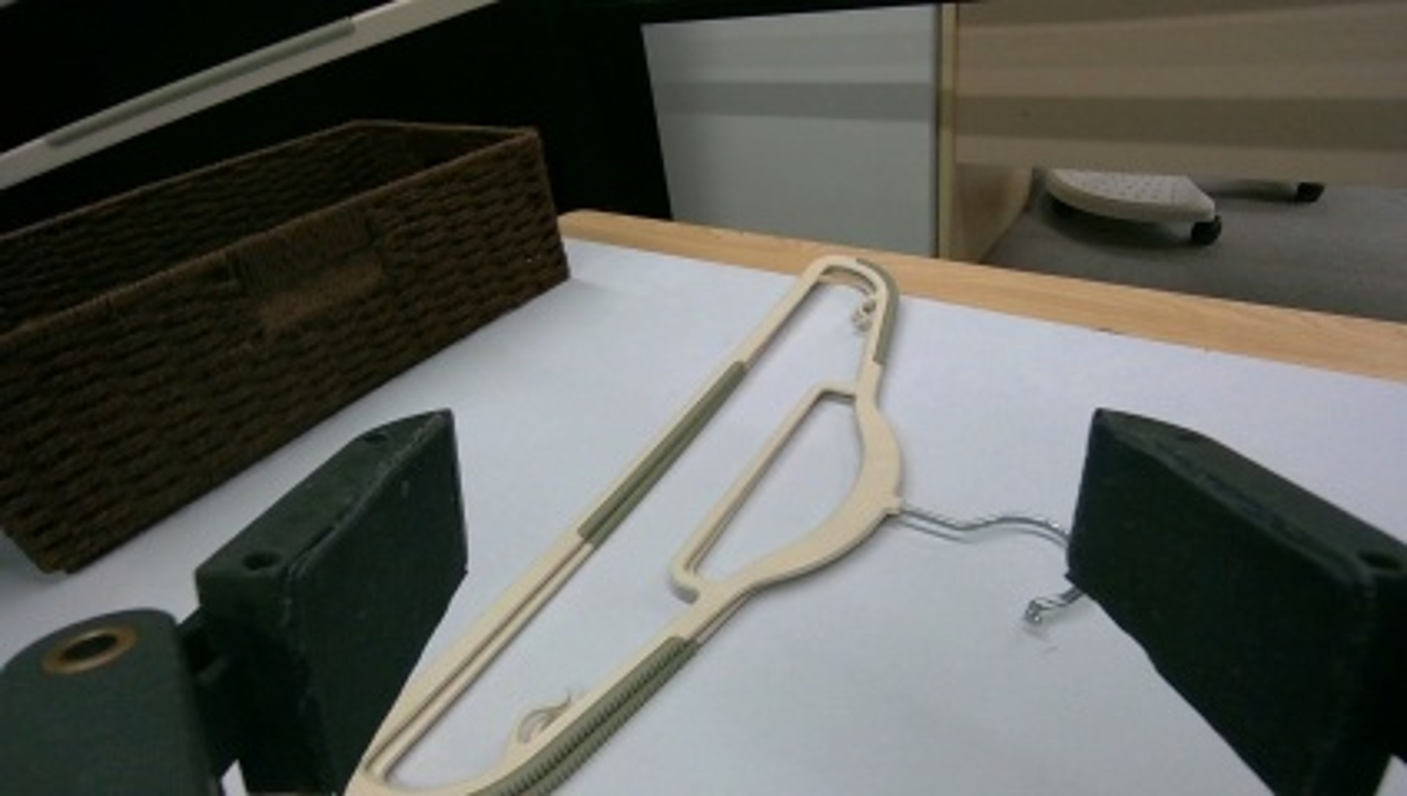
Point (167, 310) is 107 mm above the table.
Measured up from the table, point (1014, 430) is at 0 mm.
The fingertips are 164 mm off the table.
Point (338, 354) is 41 mm above the table.
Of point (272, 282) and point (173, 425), point (272, 282) is higher.
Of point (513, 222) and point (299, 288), point (513, 222) is lower.
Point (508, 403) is 0 mm above the table.
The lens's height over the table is 233 mm.
